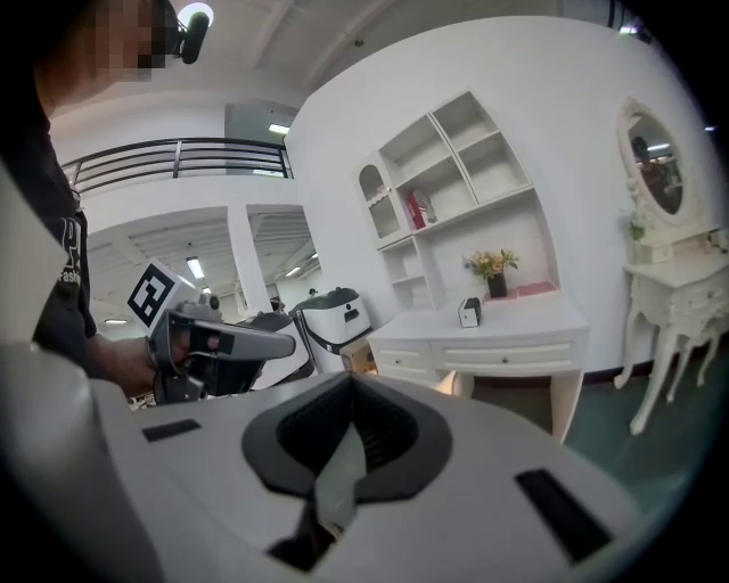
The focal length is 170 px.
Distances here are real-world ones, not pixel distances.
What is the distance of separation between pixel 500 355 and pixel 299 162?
2842 millimetres

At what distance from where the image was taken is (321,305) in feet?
4.393

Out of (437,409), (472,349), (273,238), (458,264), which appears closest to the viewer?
(437,409)

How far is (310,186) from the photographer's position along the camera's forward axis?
1943mm

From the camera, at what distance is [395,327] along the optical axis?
1.003 meters

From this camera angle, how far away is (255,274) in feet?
5.451

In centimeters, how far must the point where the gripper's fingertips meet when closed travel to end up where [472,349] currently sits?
68.3

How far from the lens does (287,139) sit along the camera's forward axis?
207.5 centimetres

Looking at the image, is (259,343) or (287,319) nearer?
(259,343)

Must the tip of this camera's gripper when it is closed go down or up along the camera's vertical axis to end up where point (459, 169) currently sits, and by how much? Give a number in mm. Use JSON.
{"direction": "up", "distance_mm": 692}

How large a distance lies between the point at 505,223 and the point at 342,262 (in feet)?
4.931

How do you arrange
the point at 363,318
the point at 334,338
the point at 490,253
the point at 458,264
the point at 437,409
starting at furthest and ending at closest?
the point at 363,318 → the point at 334,338 → the point at 458,264 → the point at 490,253 → the point at 437,409

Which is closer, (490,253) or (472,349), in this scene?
(472,349)

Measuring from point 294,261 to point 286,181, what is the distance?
274.5 centimetres

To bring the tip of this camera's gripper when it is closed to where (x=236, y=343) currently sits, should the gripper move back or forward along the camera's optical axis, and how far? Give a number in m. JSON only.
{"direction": "forward", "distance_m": 0.029}

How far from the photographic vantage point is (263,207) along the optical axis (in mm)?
1877

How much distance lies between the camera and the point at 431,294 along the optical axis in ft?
3.365

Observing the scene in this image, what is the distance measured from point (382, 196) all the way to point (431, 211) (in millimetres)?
345

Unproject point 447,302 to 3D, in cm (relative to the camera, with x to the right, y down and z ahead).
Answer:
(64.7, 8.2, 115.2)

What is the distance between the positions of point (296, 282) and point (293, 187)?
11.375ft

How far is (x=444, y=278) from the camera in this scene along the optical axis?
3.833ft

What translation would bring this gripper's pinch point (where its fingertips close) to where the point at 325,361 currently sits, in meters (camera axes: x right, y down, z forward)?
(-0.252, 0.524, 1.228)

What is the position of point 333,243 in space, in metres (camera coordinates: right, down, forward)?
(-0.271, -0.544, 1.904)

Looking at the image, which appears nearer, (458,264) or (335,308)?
(458,264)

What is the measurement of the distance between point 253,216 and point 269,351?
105.19 inches

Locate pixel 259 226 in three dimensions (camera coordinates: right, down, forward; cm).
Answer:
(-148.5, -98.7, 232.1)

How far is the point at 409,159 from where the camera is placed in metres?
1.074
